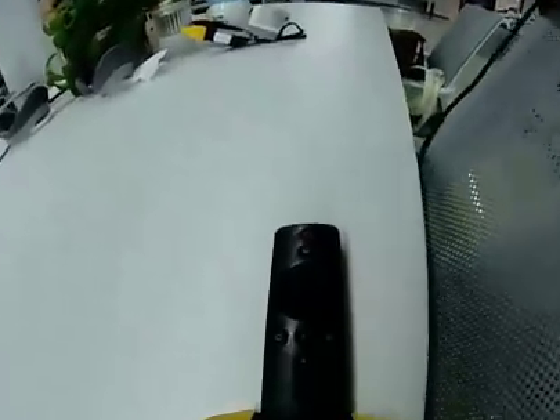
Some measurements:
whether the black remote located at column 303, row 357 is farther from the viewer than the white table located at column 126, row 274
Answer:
No
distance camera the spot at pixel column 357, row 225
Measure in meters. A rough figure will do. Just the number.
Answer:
0.18
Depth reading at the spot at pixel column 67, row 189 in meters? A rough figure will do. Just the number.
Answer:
0.25
